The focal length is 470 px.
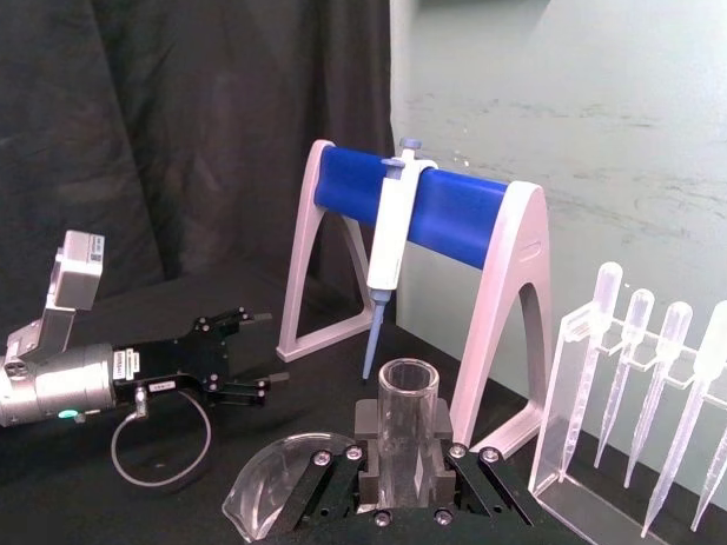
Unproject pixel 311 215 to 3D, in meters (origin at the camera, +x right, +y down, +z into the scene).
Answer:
(-0.063, -0.069, 0.563)

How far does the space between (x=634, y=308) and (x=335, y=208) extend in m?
0.323

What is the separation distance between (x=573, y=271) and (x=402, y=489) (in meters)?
0.711

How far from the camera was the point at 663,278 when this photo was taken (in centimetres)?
66.5

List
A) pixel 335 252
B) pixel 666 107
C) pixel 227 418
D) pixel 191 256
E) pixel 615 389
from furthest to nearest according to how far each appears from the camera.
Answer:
pixel 335 252 > pixel 191 256 > pixel 666 107 > pixel 227 418 > pixel 615 389

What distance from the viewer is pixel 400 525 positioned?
10.0 cm

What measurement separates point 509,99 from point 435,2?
0.222m

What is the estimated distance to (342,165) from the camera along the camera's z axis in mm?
514

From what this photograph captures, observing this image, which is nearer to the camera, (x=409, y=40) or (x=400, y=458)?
(x=400, y=458)

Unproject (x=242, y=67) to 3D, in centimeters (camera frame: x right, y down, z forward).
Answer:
(-20.2, -34.2, 76.7)

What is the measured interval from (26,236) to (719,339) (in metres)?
0.820

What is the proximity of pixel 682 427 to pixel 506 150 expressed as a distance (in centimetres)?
57.9

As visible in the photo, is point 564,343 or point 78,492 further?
point 78,492

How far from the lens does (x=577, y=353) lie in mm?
346

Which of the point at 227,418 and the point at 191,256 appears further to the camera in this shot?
the point at 191,256

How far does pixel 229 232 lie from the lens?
2.854ft

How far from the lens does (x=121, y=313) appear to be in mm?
735

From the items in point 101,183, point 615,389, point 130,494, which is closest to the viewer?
point 615,389

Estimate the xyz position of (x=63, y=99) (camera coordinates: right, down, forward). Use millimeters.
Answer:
(-419, -242, 641)

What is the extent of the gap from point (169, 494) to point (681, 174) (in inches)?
28.04

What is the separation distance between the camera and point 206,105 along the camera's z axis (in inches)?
30.03

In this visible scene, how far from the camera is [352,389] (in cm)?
57.3

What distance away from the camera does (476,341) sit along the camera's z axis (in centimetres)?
37.1
